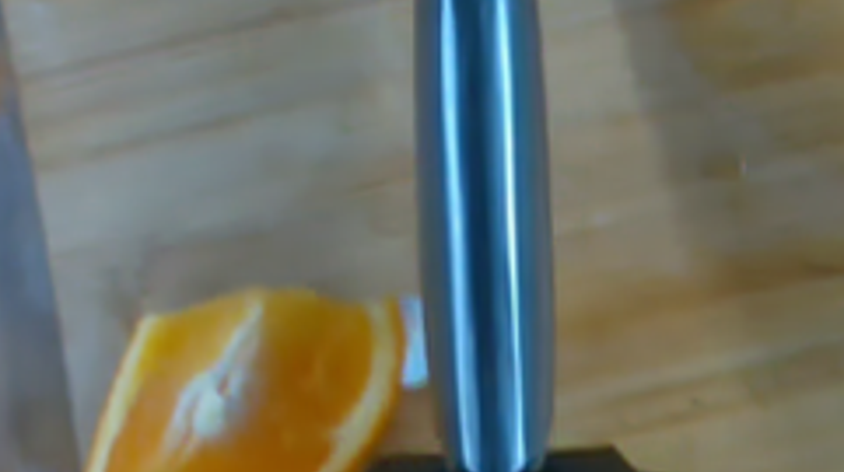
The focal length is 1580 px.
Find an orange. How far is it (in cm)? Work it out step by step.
Position in the image: (253, 400)
Endpoints: (99, 428), (383, 428)
Size in pixels = 383 - 99 = 284 px
True size ≈ 5.1 cm
Distance = focal length · true size / size in pixels = 1580 · 5.1 / 284 = 28.4 cm
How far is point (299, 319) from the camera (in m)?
0.28
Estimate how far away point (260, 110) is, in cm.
32.8
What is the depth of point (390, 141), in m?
0.33
